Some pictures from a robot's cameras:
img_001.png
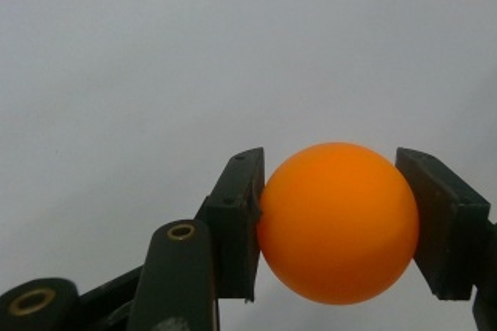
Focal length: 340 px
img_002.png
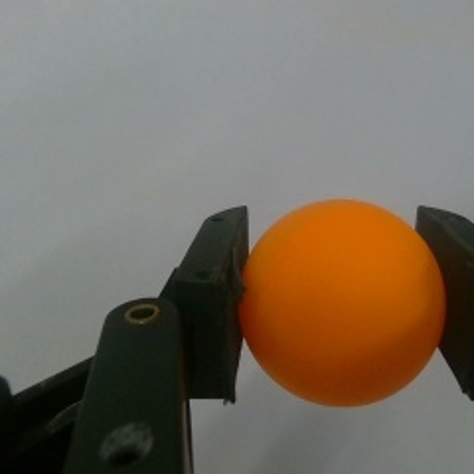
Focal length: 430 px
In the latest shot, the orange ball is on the right.
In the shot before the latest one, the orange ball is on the right.
